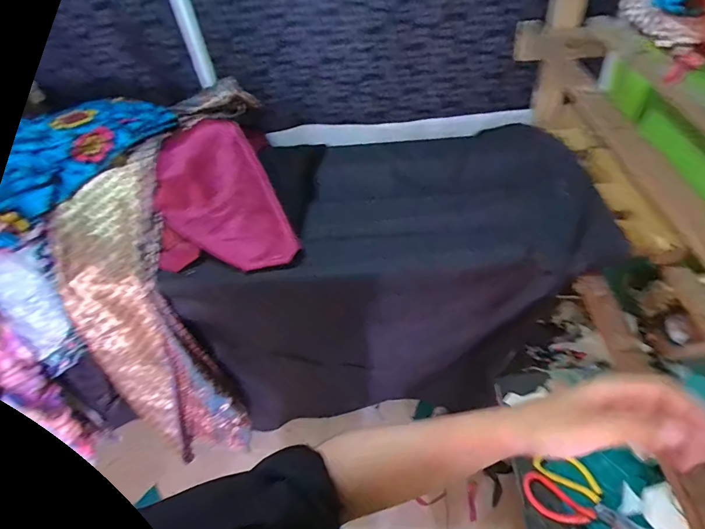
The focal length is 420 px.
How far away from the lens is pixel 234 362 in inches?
41.38

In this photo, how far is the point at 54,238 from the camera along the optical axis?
83.0 cm

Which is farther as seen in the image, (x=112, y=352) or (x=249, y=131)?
(x=249, y=131)

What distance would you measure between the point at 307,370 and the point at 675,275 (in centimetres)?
82.6

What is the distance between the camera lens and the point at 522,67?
1198mm

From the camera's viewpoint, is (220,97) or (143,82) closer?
(220,97)

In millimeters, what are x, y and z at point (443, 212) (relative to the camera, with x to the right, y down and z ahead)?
(193, -110, 891)

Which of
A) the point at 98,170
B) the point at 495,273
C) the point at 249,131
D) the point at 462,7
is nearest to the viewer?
the point at 495,273

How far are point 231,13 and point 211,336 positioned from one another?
856 mm

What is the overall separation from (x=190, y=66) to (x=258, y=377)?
2.880 ft

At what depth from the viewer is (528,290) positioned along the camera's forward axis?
79.9 cm

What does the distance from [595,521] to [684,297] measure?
440mm

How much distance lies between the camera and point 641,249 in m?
0.740

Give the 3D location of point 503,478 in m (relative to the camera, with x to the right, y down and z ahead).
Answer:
(0.455, 0.644, 1.268)

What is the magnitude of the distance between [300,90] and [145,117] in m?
0.459

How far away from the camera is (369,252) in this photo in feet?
2.803

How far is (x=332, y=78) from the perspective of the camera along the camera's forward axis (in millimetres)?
1160

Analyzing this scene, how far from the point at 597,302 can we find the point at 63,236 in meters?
1.002

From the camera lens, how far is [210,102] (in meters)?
1.090

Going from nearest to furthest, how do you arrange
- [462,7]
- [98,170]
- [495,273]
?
1. [495,273]
2. [98,170]
3. [462,7]

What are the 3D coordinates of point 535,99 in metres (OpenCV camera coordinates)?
(0.490, -0.442, 1.127)

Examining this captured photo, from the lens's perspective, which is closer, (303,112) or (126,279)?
(126,279)

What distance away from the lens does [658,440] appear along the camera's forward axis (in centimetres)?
27.5
